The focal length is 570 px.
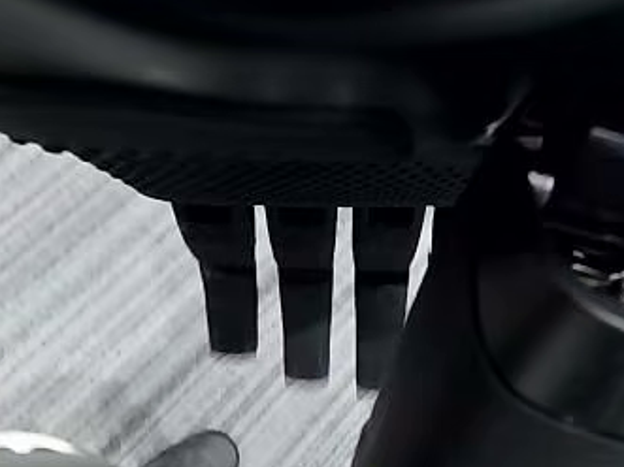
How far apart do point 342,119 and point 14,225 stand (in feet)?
1.972

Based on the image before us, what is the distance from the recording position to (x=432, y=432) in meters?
0.061

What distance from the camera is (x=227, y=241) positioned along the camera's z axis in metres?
0.136

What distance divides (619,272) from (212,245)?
0.098m

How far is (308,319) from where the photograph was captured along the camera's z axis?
157mm

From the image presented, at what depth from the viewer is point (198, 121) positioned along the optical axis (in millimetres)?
63

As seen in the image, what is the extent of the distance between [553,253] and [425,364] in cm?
1.9

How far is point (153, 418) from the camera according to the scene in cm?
56.4

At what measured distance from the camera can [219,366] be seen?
1.941ft

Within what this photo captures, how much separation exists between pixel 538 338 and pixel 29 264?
0.605 meters

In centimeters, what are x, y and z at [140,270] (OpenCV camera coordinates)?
(-17.3, 4.0, 60.0)

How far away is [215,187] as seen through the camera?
90mm

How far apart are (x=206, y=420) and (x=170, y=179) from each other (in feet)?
1.746

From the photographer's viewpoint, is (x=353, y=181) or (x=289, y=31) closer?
(x=289, y=31)

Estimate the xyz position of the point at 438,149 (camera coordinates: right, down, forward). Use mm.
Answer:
(14, -9, 64)

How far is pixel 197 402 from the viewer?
1.892 ft

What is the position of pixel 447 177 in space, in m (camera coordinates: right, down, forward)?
(0.018, -0.007, 0.077)

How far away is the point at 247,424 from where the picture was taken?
0.581 meters

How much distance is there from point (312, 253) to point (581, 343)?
98 millimetres
